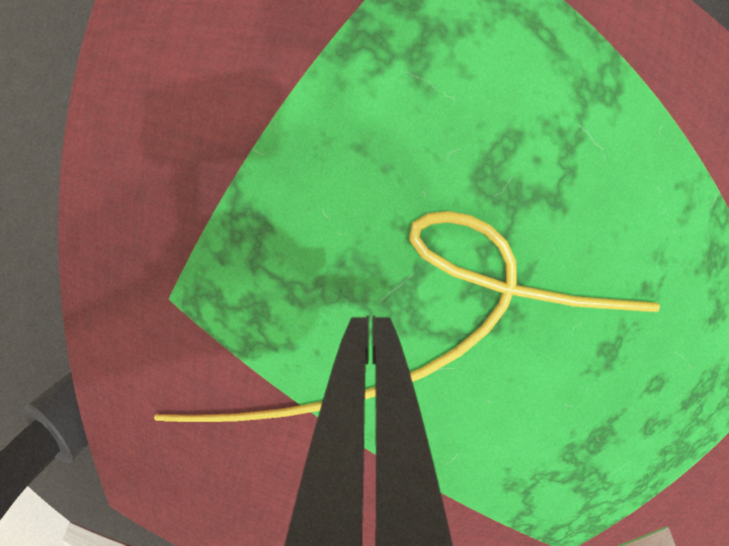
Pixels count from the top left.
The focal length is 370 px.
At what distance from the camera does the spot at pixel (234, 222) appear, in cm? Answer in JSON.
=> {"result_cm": 19.0}
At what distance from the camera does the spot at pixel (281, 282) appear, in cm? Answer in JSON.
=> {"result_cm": 19.8}
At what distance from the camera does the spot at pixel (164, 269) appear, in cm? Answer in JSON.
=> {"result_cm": 21.1}
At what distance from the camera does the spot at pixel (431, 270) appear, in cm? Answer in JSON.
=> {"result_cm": 18.3}
